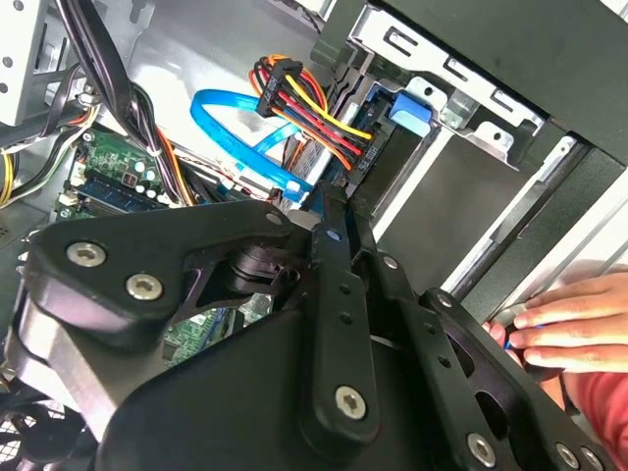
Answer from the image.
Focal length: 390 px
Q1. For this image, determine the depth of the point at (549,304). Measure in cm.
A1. ~36.6 centimetres.

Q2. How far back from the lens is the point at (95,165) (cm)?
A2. ~30.6 centimetres.

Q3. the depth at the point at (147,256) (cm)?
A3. ~7.5 centimetres.

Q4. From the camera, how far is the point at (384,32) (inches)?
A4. ~5.3 inches.

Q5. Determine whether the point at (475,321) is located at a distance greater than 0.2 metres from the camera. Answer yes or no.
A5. No.

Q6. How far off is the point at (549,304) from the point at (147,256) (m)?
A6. ~0.393 metres.

